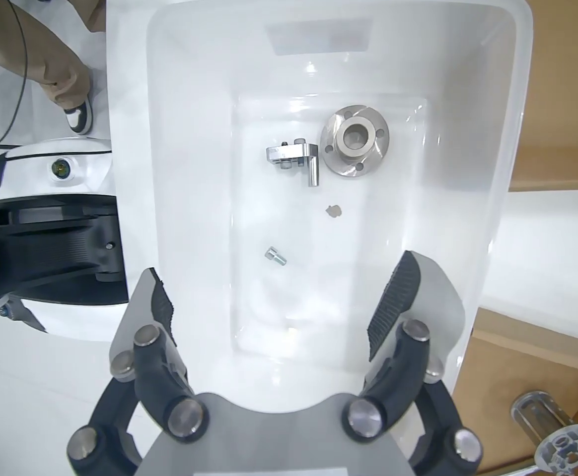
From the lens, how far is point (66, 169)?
0.513m

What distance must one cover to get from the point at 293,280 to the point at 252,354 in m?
0.109

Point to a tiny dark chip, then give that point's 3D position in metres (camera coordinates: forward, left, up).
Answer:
(333,210), at (0.226, -0.041, 0.025)

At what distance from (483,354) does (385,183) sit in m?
0.199

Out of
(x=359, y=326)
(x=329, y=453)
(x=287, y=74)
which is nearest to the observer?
(x=329, y=453)

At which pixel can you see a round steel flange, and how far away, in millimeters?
[355, 141], 202 millimeters

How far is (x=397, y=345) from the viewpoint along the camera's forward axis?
71 millimetres

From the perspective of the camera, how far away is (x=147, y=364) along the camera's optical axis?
69mm

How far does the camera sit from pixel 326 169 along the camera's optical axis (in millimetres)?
219

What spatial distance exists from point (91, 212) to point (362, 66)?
2.381 feet

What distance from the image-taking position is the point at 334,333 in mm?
252

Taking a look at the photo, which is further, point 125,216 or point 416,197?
point 125,216

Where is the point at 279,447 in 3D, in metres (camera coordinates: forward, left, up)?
(0.050, 0.002, -0.046)

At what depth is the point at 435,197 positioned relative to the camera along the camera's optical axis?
8.09 inches

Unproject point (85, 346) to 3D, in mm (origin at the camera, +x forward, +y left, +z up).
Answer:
(1002, 903, -483)

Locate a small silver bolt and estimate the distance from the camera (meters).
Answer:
(276, 255), 0.243 meters

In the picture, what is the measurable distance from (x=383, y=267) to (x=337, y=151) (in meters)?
0.117

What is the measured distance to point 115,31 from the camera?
223 millimetres

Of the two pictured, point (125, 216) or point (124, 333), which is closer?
point (124, 333)

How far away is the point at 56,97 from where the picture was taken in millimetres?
749

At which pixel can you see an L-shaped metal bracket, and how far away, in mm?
(294,158), 216 mm

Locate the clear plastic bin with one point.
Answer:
[517, 81]
